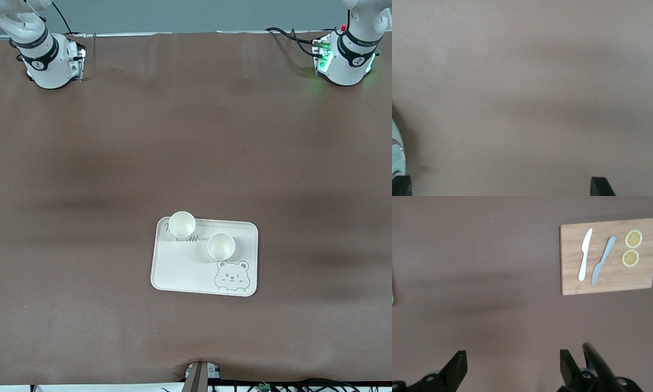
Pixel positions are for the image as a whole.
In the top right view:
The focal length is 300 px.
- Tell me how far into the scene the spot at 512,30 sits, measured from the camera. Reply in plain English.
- Depth: 48.5 centimeters.
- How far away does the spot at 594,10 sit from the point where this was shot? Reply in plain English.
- That's 48.3 centimeters.
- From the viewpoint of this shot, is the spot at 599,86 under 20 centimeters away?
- no
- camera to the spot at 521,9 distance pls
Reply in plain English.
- Depth: 47.9 centimeters.
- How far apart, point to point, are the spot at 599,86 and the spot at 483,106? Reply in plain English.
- Just about 19.5 centimeters.
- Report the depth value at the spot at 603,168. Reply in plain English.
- Close to 53.2 centimeters.
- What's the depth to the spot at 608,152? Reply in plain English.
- The depth is 52.7 centimeters.
